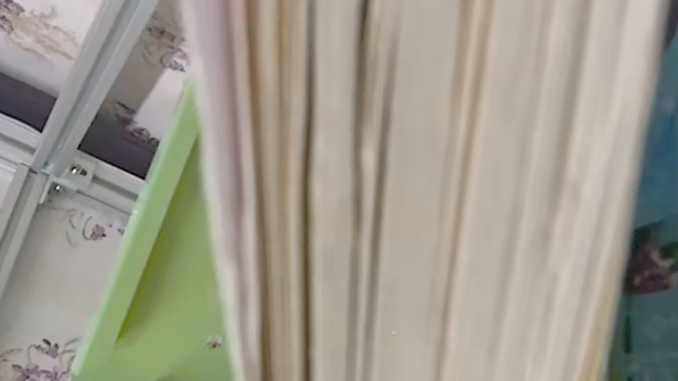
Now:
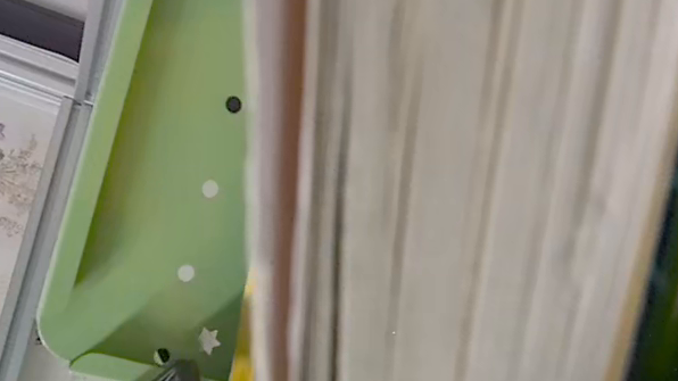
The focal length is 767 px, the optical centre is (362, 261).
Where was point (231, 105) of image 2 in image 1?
hidden
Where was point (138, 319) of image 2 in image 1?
out of view
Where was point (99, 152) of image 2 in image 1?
[152, 217]
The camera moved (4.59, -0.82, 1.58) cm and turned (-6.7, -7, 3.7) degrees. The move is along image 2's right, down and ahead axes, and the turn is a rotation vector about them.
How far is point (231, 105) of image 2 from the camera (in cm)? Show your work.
Match in image 1: hidden, so can't triangulate
Estimated depth: about 27.8 cm
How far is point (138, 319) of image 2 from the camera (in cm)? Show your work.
Match in image 1: out of view, so can't triangulate
Estimated depth: about 27.7 cm
